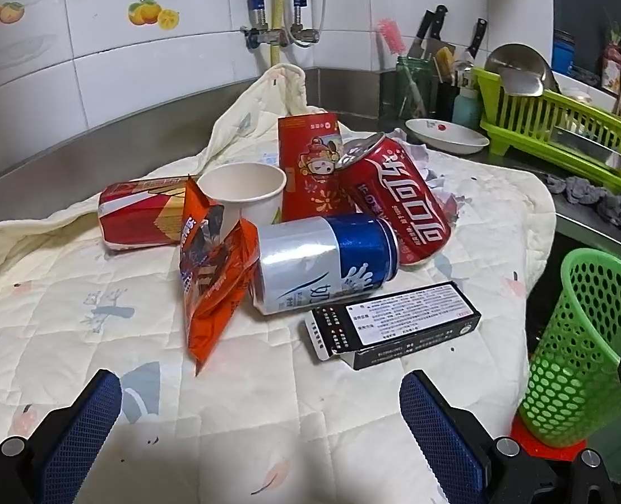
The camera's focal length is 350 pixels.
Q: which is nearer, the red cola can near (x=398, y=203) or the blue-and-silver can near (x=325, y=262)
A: blue-and-silver can
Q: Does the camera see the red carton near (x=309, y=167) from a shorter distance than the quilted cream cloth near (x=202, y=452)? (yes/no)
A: No
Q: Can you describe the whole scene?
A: A group of packages and drink containers, including cans, a paper cup, an orange packet and a black carton, sits on a cream quilted cloth. Behind it are a tiled wall, knives and a green dish rack, and a green perforated basket stands to the right. Two gripper fingers reach in from the bottom of the view.
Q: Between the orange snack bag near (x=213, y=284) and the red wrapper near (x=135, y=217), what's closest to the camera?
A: orange snack bag
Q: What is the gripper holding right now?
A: Nothing, it's empty.
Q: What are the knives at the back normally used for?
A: They are normally used for cutting food.
